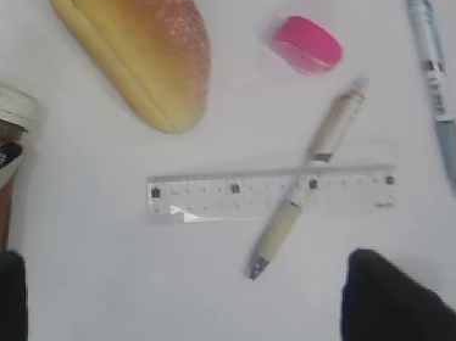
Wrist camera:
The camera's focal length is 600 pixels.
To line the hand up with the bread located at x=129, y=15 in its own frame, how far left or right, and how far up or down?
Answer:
The alignment correction needed for the bread located at x=129, y=15 in the gripper frame is 1.0 in left and 0.8 in up.
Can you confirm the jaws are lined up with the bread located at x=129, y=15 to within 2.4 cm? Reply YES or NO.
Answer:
NO.
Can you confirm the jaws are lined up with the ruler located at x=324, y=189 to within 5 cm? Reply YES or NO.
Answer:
NO.
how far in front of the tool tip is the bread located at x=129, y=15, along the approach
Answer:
Counting only the direction the gripper points, the bread located at x=129, y=15 is ahead of the jaw tips by 8.0 in.
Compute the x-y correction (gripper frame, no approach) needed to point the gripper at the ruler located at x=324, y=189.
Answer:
In the tool frame, pointing the fingers straight at the ruler located at x=324, y=189 calls for a shift of 3.7 in right and 3.9 in down.
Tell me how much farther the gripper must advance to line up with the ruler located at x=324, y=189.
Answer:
Only counting the approach direction, the ruler located at x=324, y=189 is forward of the fingertip plane by 9.8 in.
